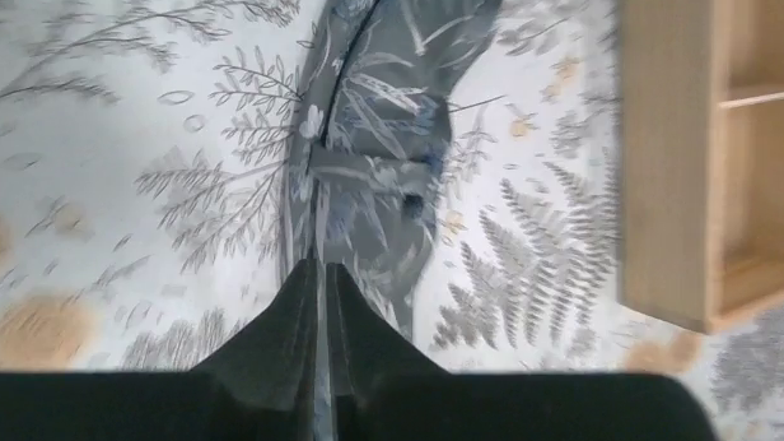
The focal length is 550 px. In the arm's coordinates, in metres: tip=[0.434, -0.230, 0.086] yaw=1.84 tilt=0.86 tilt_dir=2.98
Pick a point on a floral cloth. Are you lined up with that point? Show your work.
Floral cloth: pixel (46, 69)
Where the gripper would land if it went straight down: (241, 229)
Offset right in the picture ≈ -0.068 m
Offset up in the picture ≈ 0.059 m
Picture right, in the arm's axes = (cos(yaw), sin(yaw)) = (cos(1.84), sin(1.84)) = (-0.266, 0.964)
Picture up, in the arm's axes = (-sin(yaw), cos(yaw)) = (-0.964, -0.266)
Move = offset right × picture right + offset up × picture up = -0.068 × (-0.266, 0.964) + 0.059 × (-0.964, -0.266) = (-0.039, -0.081) m
New position = tip + move = (0.434, -0.230) + (-0.039, -0.081) = (0.395, -0.311) m
Length of the move = √((-0.039)² + (-0.081)²) = 0.090 m
Lined up (within 0.02 m)? 0.090 ≥ 0.02, so no
